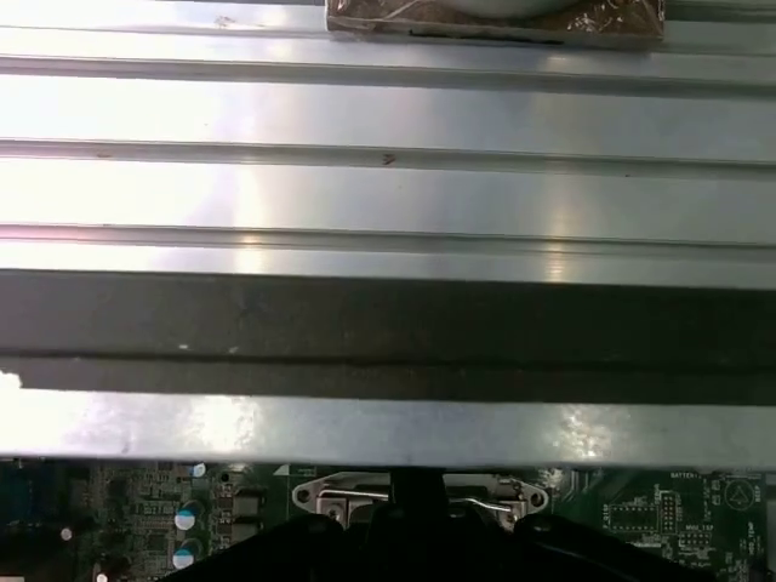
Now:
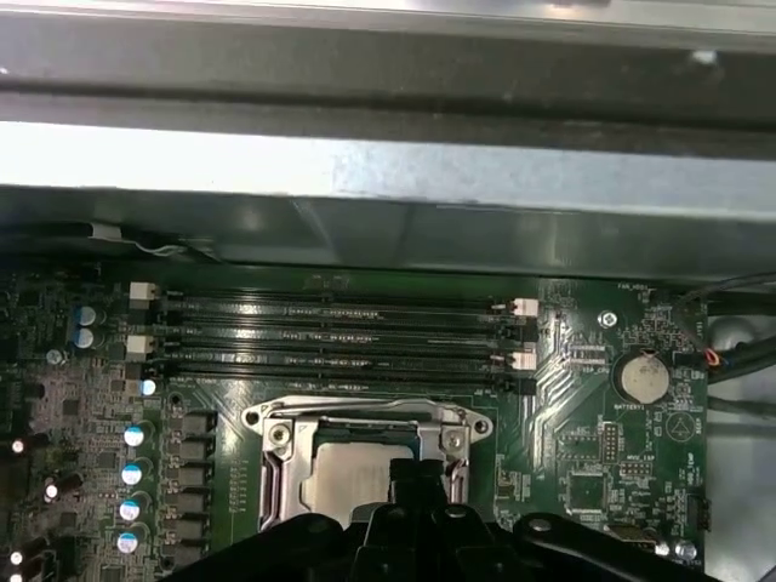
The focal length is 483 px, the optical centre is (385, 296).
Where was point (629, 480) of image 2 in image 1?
[689, 551]
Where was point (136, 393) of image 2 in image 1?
[184, 473]
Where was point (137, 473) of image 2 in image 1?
[187, 556]
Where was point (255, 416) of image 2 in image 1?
[306, 493]
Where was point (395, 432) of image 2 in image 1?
hidden
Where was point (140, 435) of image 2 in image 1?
[190, 520]
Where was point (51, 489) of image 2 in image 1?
[100, 577]
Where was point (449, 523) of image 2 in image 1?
on the gripper
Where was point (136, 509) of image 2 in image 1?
out of view
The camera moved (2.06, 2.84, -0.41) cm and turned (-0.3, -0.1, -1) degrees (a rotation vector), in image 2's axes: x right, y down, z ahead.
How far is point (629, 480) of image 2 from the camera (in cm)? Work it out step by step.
Same point in image 1: (689, 551)
Lens distortion: small
With the camera's turn undone = (689, 551) rotated by (0.3, 0.1, 1) degrees = (685, 553)
Shift in y = 553 - 480 = 73 px
Pixels from centre = 553 - 296 = 257 px
Depth = (focal length * move down - pixels from centre * move ahead) / shift = (483 * 2.84 - 257 * (-0.41)) / 73 = (1371.72 - (-105.37)) / 73 = 1477.09 / 73 = 20.2 cm
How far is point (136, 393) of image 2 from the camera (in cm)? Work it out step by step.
Same point in image 1: (184, 473)
Lens distortion: small
With the camera's turn undone = (184, 473) rotated by (0.3, 0.1, 1) degrees = (182, 466)
Shift in y = 466 - 393 = 73 px
Pixels from centre = 466 - 296 = 170 px
Depth = (focal length * move down - pixels from centre * move ahead) / shift = (483 * 2.84 - 170 * (-0.41)) / 73 = (1371.72 - (-69.7)) / 73 = 1441.42 / 73 = 19.7 cm
